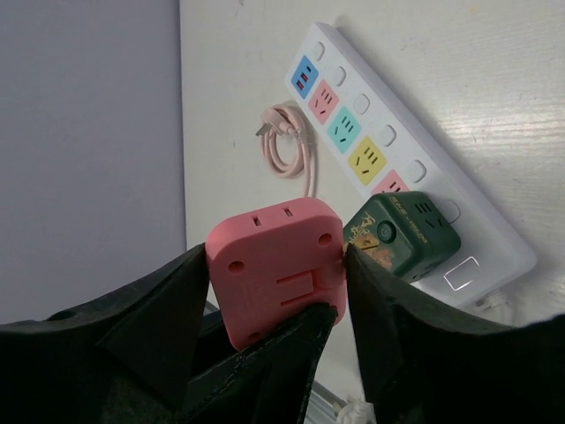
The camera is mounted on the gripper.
Ignoring left-right and up-down, how far ahead of the fingers along the gripper's pointing direction is the adapter at pixel (399,229) in centimetres? 5.5 centimeters
Ignoring left-right and up-down, how far ahead of the fingers along the gripper's pointing direction is the white power strip at pixel (385,150) in centimetres? 15.1 centimeters
Align with the white power strip at pixel (385,150): left or right? right
What distance lies between the free pink socket at pixel (274,256) and the tips of the gripper in centimetres? 1.8 centimeters
Does aligning the hand with the adapter at pixel (399,229) involve moving right? (Y/N) Y
